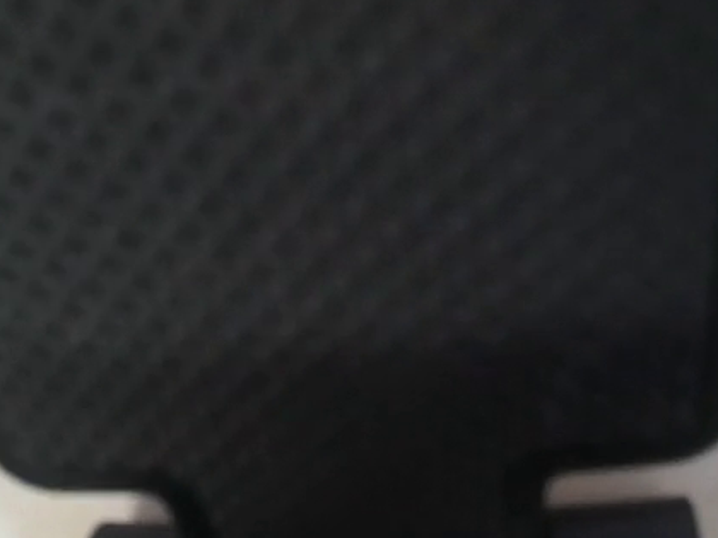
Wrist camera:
- Estimate the camera's range to the spot at (x=207, y=108).
- 52mm.
- Checking: how far is the spot at (x=580, y=410) from my camera right now?
- 66mm.
- What's the distance from my viewpoint to the spot at (x=293, y=166)?
- 54mm.
- Quick one: depth of the spot at (x=277, y=330)?
- 63mm.
- How far is the spot at (x=182, y=306) from me, looking through this camera?
- 62mm.
- Range to the spot at (x=250, y=354)?
- 65mm.
